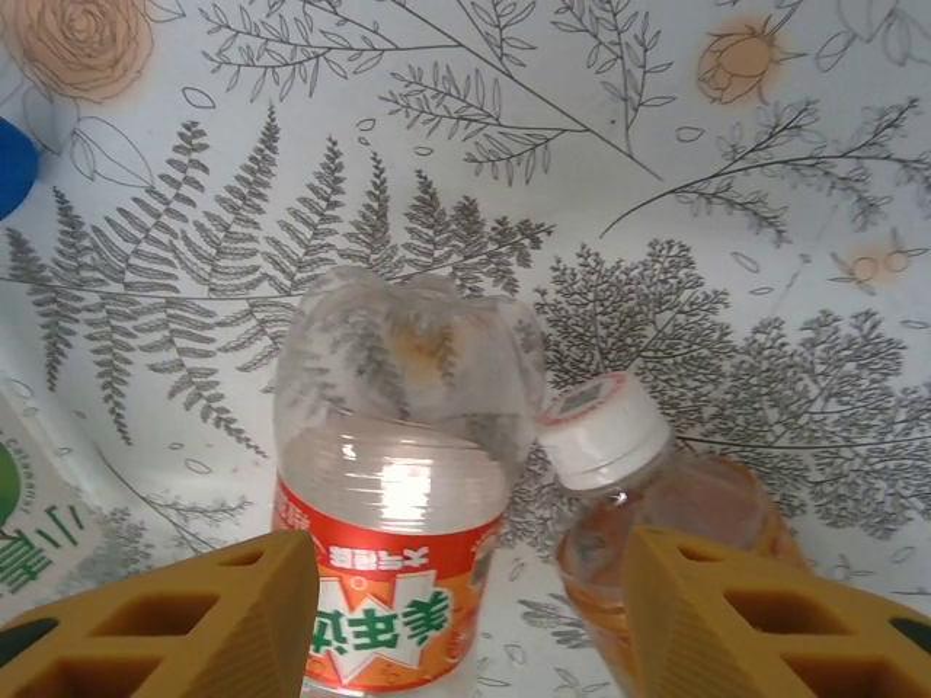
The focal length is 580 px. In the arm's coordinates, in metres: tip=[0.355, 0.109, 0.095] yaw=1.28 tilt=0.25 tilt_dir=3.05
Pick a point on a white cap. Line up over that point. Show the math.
White cap: pixel (605, 431)
Going straight down, the gripper lands at: (477, 471)
Error right in the picture: about 0.029 m
Error up in the picture: about 0.007 m
Picture right, in the arm's axes = (cos(yaw), sin(yaw)) = (cos(1.28), sin(1.28)) = (0.287, 0.958)
Picture up, in the arm's axes = (-sin(yaw), cos(yaw)) = (-0.958, 0.287)
Move = error right * picture right + error up * picture up = 0.029 * (0.287, 0.958) + 0.007 * (-0.958, 0.287) = (0.002, 0.030) m
New position = tip + move = (0.355, 0.109) + (0.002, 0.030) = (0.357, 0.139) m
Distance to move = sqrt(0.002^2 + 0.030^2) = 0.030 m
Lined up to begin with (within 0.02 m)? 0.030 >= 0.02, so no
